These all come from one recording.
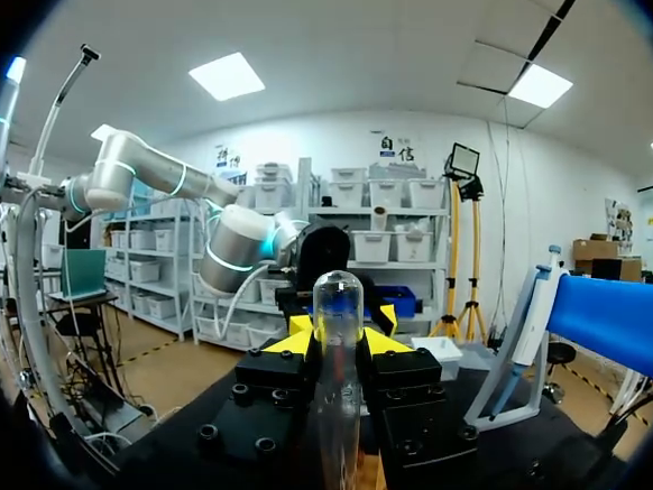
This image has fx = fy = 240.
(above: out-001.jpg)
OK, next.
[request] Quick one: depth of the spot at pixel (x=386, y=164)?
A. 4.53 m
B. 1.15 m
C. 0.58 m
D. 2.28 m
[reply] D.
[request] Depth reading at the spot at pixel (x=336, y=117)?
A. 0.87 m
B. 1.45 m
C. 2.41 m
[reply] C.
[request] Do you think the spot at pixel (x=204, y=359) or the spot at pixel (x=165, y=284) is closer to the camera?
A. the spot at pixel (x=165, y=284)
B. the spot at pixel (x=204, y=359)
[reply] B.
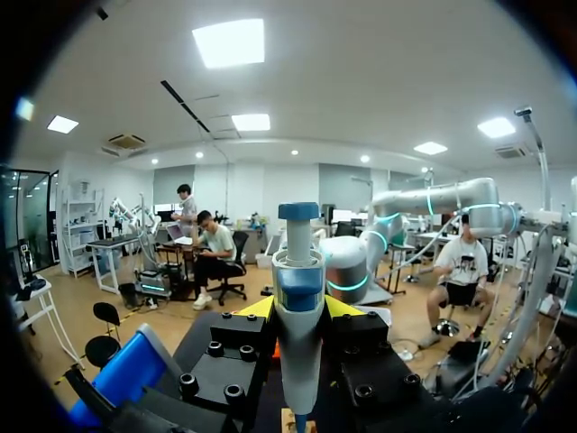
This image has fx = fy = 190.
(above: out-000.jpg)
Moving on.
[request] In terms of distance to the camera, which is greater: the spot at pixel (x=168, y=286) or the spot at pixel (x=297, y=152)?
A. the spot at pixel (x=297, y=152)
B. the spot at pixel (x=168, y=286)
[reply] A.
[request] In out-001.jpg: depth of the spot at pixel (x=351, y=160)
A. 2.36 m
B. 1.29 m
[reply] A.
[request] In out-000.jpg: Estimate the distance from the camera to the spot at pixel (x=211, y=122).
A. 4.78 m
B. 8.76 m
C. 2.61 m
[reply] C.
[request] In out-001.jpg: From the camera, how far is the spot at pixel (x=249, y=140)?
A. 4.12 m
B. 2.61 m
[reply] B.
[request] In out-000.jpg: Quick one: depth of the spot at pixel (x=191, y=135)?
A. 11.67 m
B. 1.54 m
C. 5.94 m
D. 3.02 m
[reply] D.
